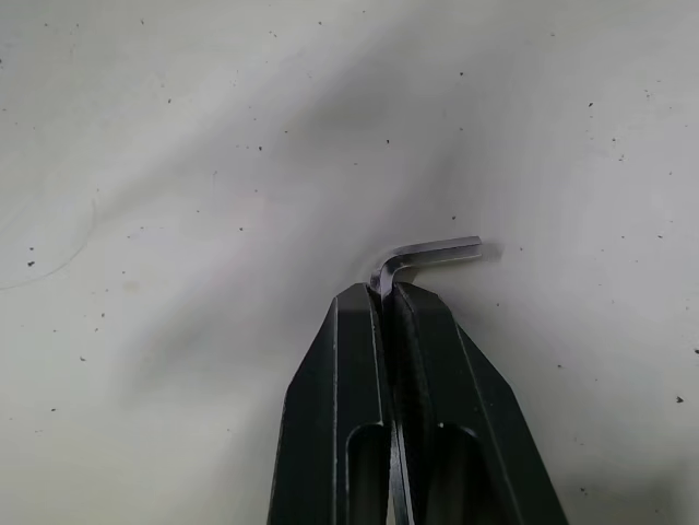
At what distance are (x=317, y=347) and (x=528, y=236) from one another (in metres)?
0.060

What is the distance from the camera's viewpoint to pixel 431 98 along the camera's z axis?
111mm

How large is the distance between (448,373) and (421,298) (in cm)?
1.8

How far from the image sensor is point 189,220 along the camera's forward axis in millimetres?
109

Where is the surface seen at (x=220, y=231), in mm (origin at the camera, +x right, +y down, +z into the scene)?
(-31, -8, 108)

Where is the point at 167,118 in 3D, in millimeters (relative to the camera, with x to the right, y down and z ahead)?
(-47, -38, 115)

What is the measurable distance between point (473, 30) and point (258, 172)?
6.9 cm

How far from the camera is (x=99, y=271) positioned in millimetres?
108

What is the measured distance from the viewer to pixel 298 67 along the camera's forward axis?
0.115 m

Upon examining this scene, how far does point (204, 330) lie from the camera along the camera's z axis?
0.336ft

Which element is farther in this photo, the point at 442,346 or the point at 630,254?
the point at 630,254

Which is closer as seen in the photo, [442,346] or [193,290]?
[442,346]

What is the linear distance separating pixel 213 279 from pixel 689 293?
0.361ft

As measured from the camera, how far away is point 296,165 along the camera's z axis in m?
0.110

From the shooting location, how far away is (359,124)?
0.111 meters

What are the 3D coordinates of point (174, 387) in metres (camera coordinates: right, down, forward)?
(-0.040, 0.029, 0.100)

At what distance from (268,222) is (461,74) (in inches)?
2.48

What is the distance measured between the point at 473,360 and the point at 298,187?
0.062m

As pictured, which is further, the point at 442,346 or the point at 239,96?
the point at 239,96

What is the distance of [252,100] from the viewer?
114 mm

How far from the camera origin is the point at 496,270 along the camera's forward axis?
10.0 cm
